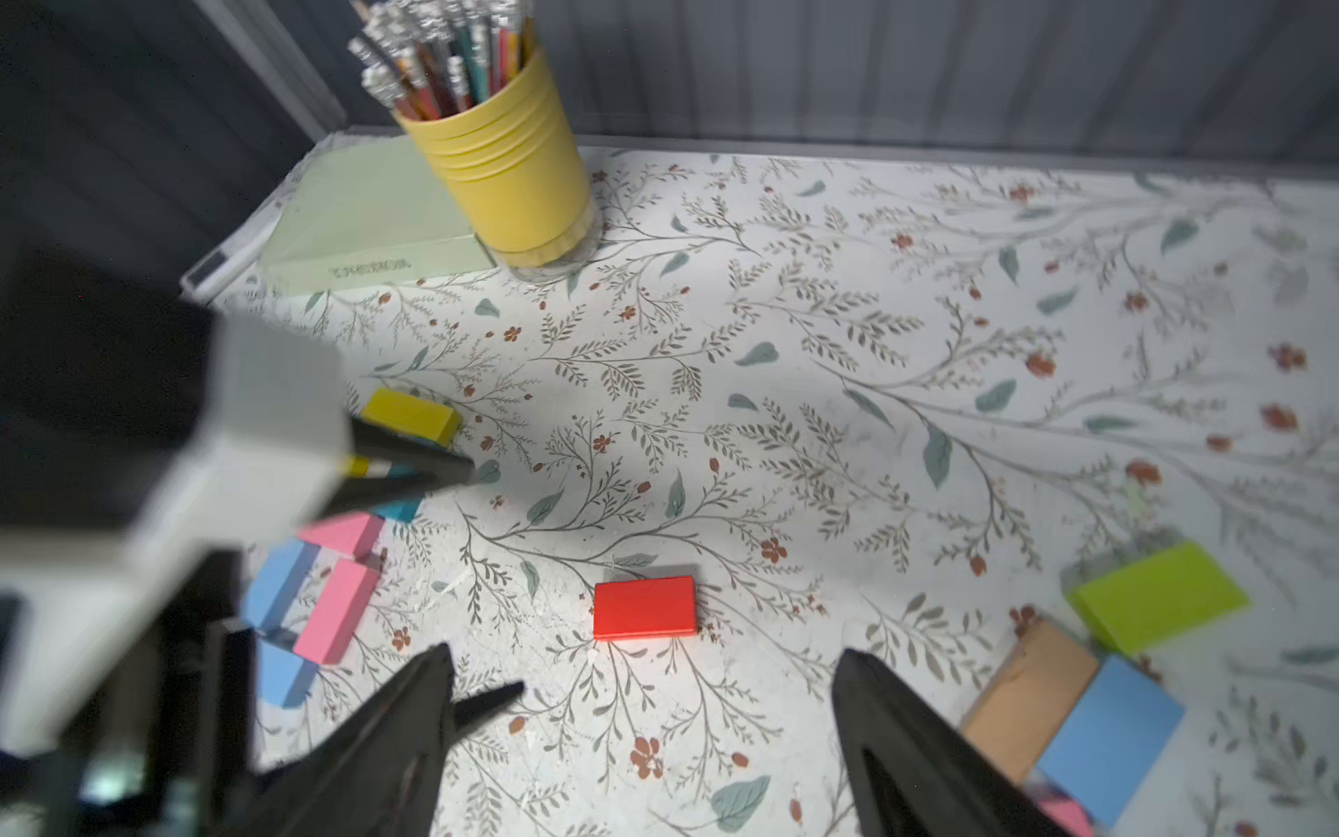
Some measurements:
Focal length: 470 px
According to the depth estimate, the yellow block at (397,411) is 39.2 cm from the camera.
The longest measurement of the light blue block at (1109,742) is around 6.0 cm.
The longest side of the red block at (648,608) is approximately 6.0 cm.
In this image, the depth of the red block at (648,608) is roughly 27.4 cm.
